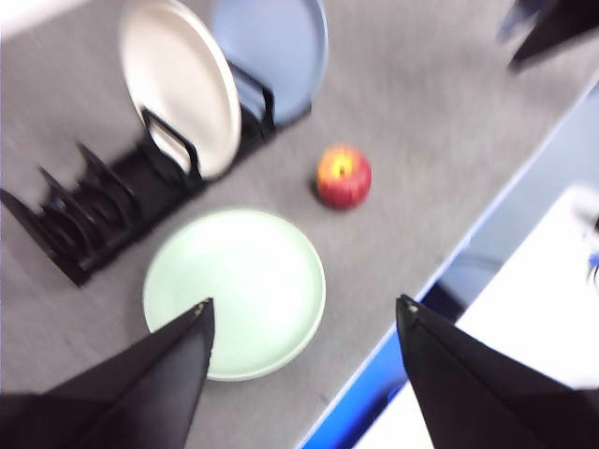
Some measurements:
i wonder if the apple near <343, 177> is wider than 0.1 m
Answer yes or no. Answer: No
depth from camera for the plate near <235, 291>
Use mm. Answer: Around 497 mm
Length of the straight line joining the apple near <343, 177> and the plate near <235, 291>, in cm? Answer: Around 19.1 cm
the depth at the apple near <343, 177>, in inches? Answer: Around 20.7 in
